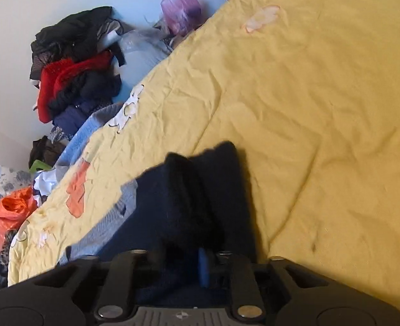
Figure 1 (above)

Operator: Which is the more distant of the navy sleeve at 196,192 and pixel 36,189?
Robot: pixel 36,189
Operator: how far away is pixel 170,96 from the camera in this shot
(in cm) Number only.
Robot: 32.7
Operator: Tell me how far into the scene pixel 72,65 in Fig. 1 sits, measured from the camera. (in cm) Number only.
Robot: 130.4
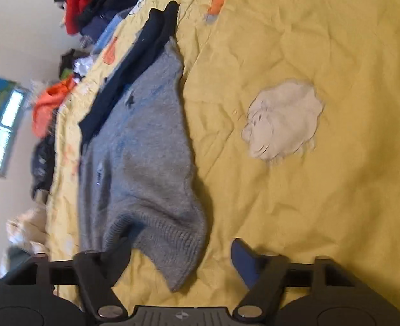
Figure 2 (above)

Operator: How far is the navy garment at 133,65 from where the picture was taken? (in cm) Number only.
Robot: 44.0
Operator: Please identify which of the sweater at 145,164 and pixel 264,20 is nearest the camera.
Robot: pixel 264,20
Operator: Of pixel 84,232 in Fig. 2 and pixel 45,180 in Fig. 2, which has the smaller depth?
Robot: pixel 84,232 in Fig. 2
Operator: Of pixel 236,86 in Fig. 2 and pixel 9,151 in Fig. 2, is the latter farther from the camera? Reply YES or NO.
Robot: YES.
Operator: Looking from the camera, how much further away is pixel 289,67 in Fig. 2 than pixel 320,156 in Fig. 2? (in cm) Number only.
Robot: 3.5
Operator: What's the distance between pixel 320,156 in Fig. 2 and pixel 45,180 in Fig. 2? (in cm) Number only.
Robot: 119.9
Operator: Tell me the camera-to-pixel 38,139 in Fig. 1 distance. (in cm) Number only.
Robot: 227.7
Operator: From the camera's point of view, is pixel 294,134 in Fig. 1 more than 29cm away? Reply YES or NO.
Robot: NO.
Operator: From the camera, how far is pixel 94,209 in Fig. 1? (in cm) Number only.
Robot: 33.6
